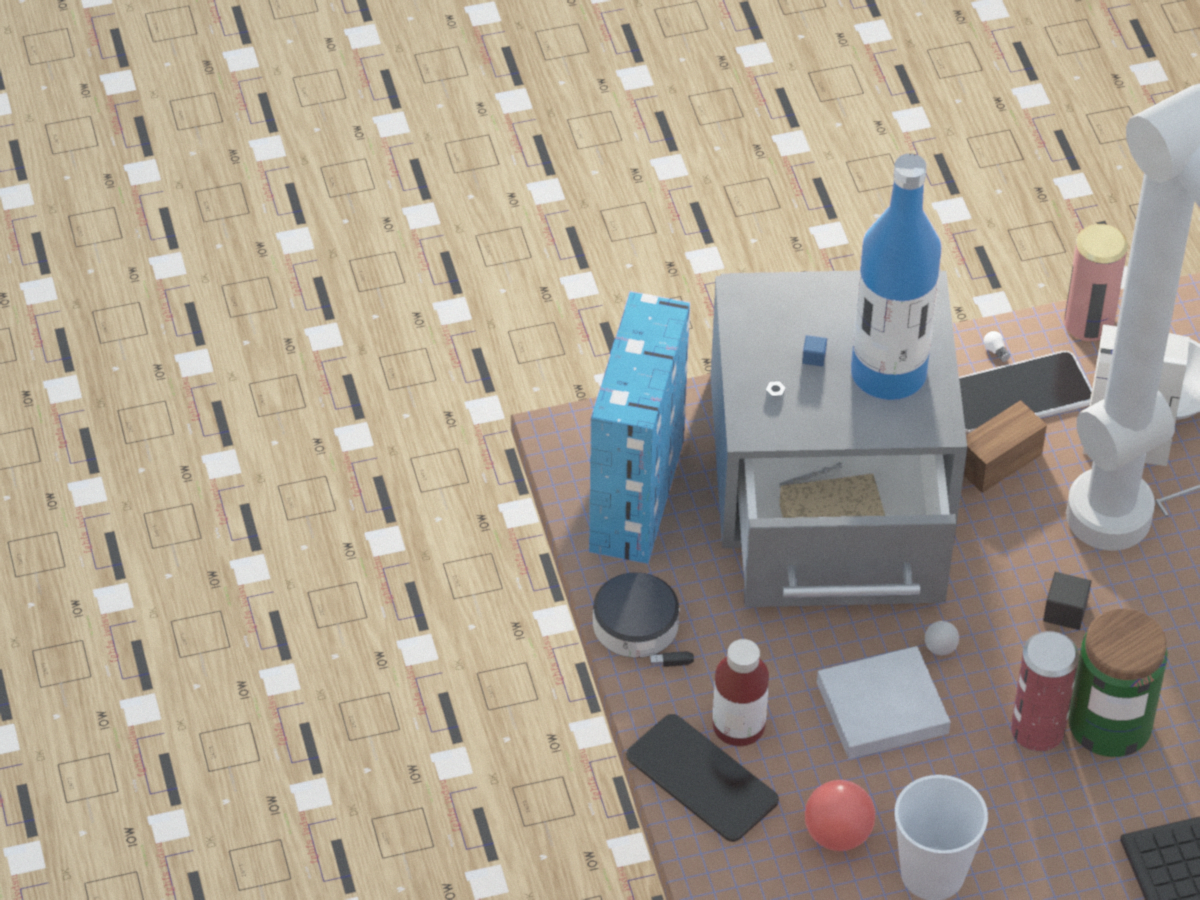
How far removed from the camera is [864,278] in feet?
12.341

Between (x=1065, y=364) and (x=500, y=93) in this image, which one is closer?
(x=1065, y=364)

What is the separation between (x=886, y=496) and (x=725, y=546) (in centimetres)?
17.4

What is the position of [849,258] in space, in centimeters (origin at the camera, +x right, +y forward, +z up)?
(32.1, 503.6, 24.6)

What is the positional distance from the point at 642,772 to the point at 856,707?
0.218m

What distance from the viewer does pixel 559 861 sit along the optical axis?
4.467m

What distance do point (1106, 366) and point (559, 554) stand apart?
57.9 cm

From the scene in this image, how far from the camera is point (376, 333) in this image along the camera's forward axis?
16.241ft

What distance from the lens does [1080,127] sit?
5.182 m

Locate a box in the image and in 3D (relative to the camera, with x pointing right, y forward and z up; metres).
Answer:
(638,427), at (0.037, 3.770, 0.022)

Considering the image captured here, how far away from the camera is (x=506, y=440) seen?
4.846 meters

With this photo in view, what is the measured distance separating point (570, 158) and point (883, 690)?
4.891ft

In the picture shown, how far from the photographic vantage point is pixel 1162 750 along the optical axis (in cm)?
380.5

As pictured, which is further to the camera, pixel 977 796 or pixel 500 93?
pixel 500 93

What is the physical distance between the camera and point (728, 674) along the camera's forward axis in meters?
3.733

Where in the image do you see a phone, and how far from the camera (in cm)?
(702,777), 377.0 cm

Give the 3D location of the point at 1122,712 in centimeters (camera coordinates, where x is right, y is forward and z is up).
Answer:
(49.7, 373.2, -25.0)

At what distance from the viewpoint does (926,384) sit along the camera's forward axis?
12.741 ft

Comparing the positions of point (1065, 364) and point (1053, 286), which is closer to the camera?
point (1065, 364)
